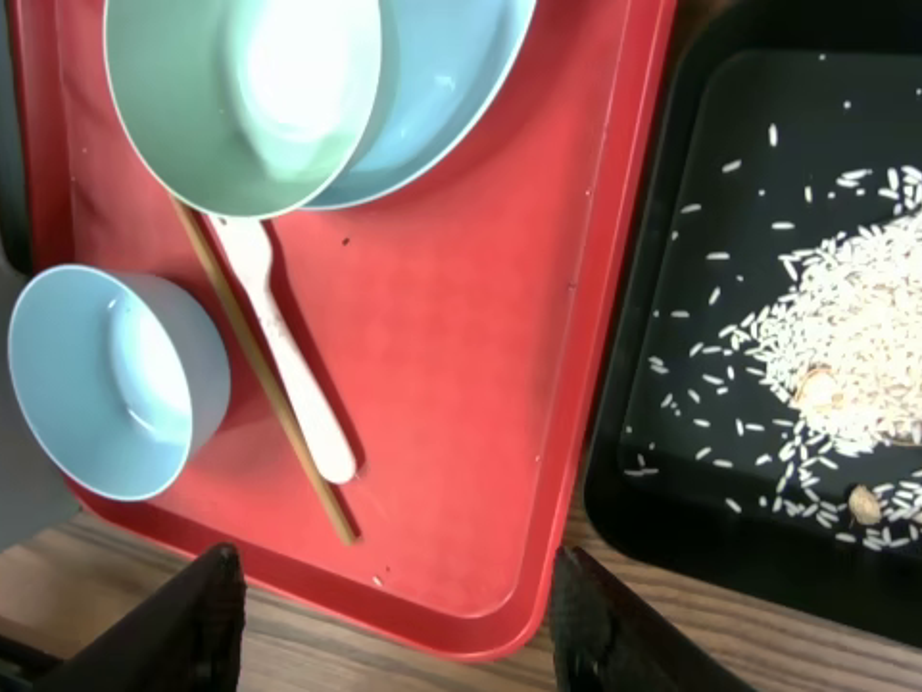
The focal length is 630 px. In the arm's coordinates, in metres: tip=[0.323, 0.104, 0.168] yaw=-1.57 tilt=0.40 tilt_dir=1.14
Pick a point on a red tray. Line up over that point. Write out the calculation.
Red tray: at (446, 281)
Spot straight below the gripper: (552, 327)
Error right in the picture: about -0.045 m
Error up in the picture: about 0.016 m
Picture right, in the arm's axes = (cos(yaw), sin(yaw)) = (cos(-1.57), sin(-1.57)) = (0.001, -1.000)
Picture up, in the arm's axes = (-sin(yaw), cos(yaw)) = (1.000, 0.001)
Move = error right * picture right + error up * picture up = -0.045 * (0.001, -1.000) + 0.016 * (1.000, 0.001) = (0.016, 0.045) m
Goal = tip + move = (0.323, 0.104) + (0.016, 0.045) = (0.339, 0.149) m
Distance to move = sqrt(0.016^2 + 0.045^2) = 0.048 m
Lined up already (within 0.02 m)? 0.048 >= 0.02, so no
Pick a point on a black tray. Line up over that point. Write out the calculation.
Black tray: at (659, 516)
Spot straight below the gripper: (552, 327)
Error right in the picture: about 0.048 m
Error up in the picture: about -0.069 m
Picture right, in the arm's axes = (cos(yaw), sin(yaw)) = (cos(-1.57), sin(-1.57)) = (0.001, -1.000)
Picture up, in the arm's axes = (-sin(yaw), cos(yaw)) = (1.000, 0.001)
Move = error right * picture right + error up * picture up = 0.048 * (0.001, -1.000) + (-0.069) * (1.000, 0.001) = (-0.069, -0.048) m
Goal = tip + move = (0.323, 0.104) + (-0.069, -0.048) = (0.254, 0.056) m
Distance to move = sqrt((-0.069)^2 + (-0.048)^2) = 0.084 m
Lined up already (within 0.02 m)? 0.084 >= 0.02, so no
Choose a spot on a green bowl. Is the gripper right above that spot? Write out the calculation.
Green bowl: at (244, 75)
Spot straight below the gripper: (552, 327)
Error right in the picture: about -0.138 m
Error up in the picture: about 0.101 m
Picture right, in the arm's axes = (cos(yaw), sin(yaw)) = (cos(-1.57), sin(-1.57)) = (0.001, -1.000)
Picture up, in the arm's axes = (-sin(yaw), cos(yaw)) = (1.000, 0.001)
Move = error right * picture right + error up * picture up = -0.138 * (0.001, -1.000) + 0.101 * (1.000, 0.001) = (0.101, 0.138) m
Goal = tip + move = (0.323, 0.104) + (0.101, 0.138) = (0.424, 0.242) m
Distance to move = sqrt(0.101^2 + 0.138^2) = 0.171 m
Lined up (within 0.02 m)? 0.171 >= 0.02, so no
